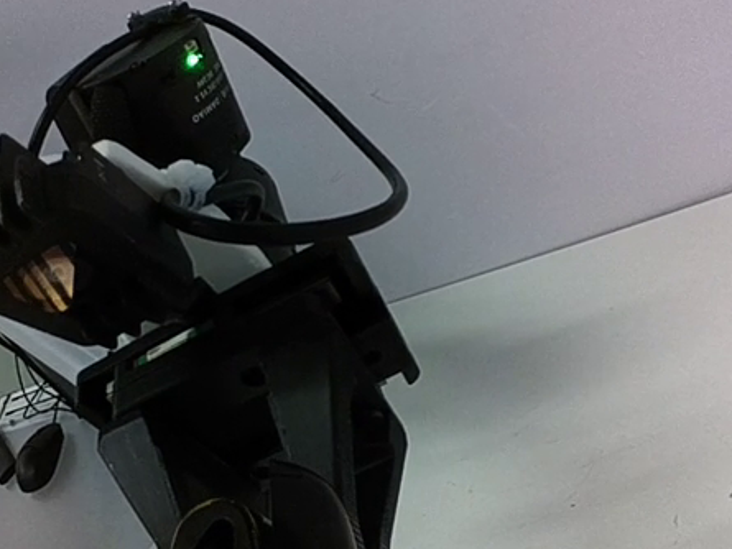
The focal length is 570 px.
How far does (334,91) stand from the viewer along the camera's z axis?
476 mm

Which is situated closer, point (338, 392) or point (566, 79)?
point (338, 392)

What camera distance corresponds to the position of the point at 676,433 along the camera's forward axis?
0.387m

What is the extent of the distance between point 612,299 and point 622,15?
26.5 cm

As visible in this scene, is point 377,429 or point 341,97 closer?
point 377,429

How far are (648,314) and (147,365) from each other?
1.497 feet

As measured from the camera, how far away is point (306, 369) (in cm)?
14.5

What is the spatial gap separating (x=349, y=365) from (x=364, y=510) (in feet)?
0.145

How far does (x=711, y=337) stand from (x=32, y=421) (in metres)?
0.840

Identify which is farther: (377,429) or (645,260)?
(645,260)

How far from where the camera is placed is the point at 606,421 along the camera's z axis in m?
0.421

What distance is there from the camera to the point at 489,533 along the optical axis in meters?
0.390

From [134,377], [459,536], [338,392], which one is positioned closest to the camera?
[338,392]

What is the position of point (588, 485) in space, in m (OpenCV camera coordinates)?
(0.170, 0.158, 0.387)

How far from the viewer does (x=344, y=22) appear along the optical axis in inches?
17.23

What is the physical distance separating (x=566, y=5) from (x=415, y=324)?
34.6 cm

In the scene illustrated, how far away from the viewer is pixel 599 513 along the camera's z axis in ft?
1.203

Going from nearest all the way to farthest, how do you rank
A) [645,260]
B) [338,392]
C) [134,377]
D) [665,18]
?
[338,392] < [134,377] < [665,18] < [645,260]

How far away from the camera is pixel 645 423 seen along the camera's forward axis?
15.94 inches

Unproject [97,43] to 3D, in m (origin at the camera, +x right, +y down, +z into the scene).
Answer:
(-0.229, -0.204, 0.426)

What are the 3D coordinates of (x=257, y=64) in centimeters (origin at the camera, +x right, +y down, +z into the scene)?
(-9.0, -17.9, 45.3)

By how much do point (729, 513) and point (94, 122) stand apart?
0.447 meters

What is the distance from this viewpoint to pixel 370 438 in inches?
6.59
